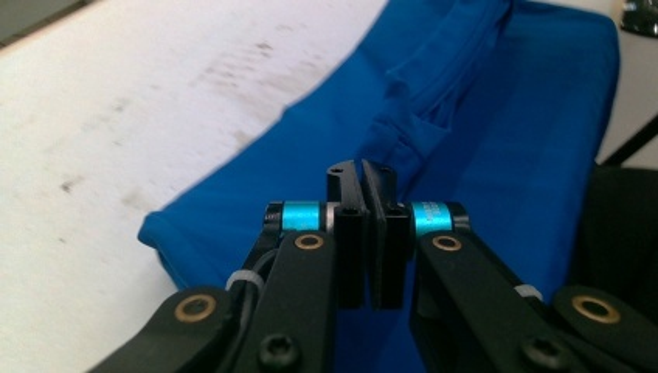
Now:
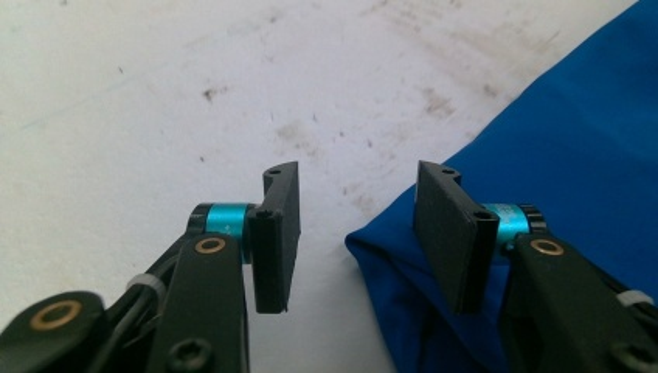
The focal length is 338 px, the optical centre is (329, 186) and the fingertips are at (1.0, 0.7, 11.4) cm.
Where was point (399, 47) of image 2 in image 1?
[219, 104]
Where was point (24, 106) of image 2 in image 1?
out of view
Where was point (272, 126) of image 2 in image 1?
[118, 197]
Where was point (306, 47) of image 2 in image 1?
[146, 125]
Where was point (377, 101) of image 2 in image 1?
[200, 153]
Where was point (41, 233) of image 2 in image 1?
out of view
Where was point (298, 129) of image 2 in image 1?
[138, 193]
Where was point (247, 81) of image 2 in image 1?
[98, 167]
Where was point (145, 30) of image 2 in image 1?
[8, 147]
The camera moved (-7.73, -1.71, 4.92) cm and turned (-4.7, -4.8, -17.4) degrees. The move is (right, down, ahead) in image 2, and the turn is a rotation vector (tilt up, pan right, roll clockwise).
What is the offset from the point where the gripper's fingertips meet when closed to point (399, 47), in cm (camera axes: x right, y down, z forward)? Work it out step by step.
Match in image 1: (219, 104)
Lens distortion: small
With the camera's turn undone = (219, 104) rotated by (4.7, 4.8, 17.4) degrees = (280, 51)
Parallax in x = 280 - 399 = -119 px
Pixels from centre = 280 - 329 = -49 px
Depth = (focal length · move right - pixels from centre · move ahead) / parallax = (338 · (-7.73) - (-49) · 4.92) / (-119) = (-2612.74 - (-241.08)) / (-119) = -2371.66 / (-119) = 19.9 cm
Right of the camera = (x - centre x) · depth / focal length = (399 - 329) · 19.9 / 338 = 4.1 cm
Down from the camera = (y - centre y) · depth / focal length = (47 - 186) · 19.9 / 338 = -8.2 cm
From the fingertips = (right, down, depth) - fingertips = (4.1, -8.2, 19.9) - (1.0, 0.7, 11.4) = (3.1, -8.9, 8.5) cm
Between the fingers? no
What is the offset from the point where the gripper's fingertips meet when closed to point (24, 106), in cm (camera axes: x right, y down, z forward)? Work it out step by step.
Match in image 1: out of view, so can't triangulate
Estimated depth ≈ 17.2 cm
Right of the camera ≈ -15.7 cm
Down from the camera ≈ -4.1 cm
From the fingertips = (right, down, depth) - fingertips = (-15.7, -4.1, 17.2) - (1.0, 0.7, 11.4) = (-16.7, -4.8, 5.8) cm
Between the fingers? no
